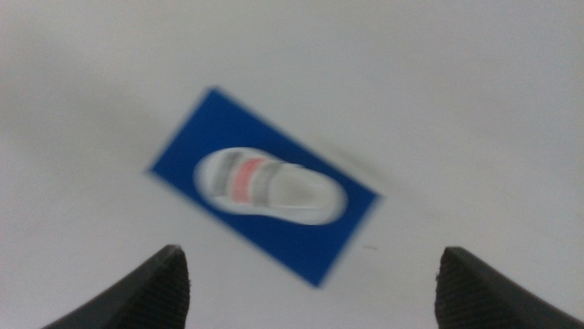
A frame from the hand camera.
What's the depth to the shoe at pixel (269, 186) in inches? Number only. Answer: 14.1
Which one is farther, camera-wise: the mat at pixel (202, 128) or pixel (132, 311)? Answer: mat at pixel (202, 128)
At what distance from the camera does pixel (46, 179) appear in inches? Number only. Answer: 15.8
Depth reading at pixel (385, 188) in inches? Number only. Answer: 15.1
Give the depth of pixel (565, 74) relative to the camera. (in inches) Number only. Answer: 15.4
Pixel (310, 69) — depth in inches? Number only. Answer: 15.9
Pixel (106, 222) is how far from the camera in inches? Number only. Answer: 15.4
Quick one: depth of pixel (547, 291) in inches? Number only. Answer: 14.2
